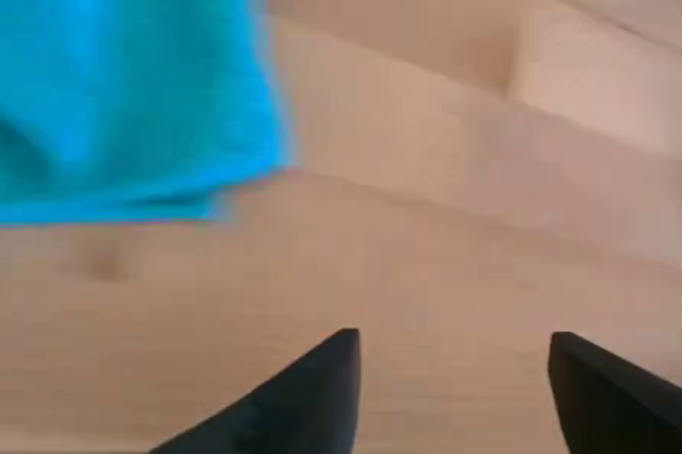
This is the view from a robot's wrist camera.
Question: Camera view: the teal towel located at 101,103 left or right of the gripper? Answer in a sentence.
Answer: Aligning the TCP with the teal towel located at 101,103 requires a shift to the left.

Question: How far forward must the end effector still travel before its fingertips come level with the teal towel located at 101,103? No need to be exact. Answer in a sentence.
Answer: In the pointing direction, the distance still to close between the jaws and the teal towel located at 101,103 is 6cm.

